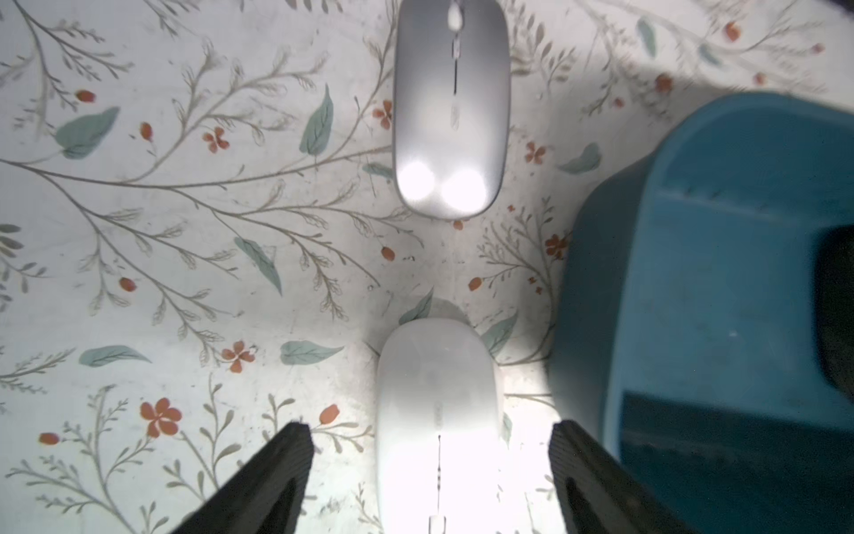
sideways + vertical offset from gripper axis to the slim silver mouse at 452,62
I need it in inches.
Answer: 0.5 inches to the right, then 4.1 inches up
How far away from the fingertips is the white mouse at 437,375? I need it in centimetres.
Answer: 4.4 centimetres
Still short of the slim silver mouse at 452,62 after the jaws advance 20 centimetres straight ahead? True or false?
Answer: false
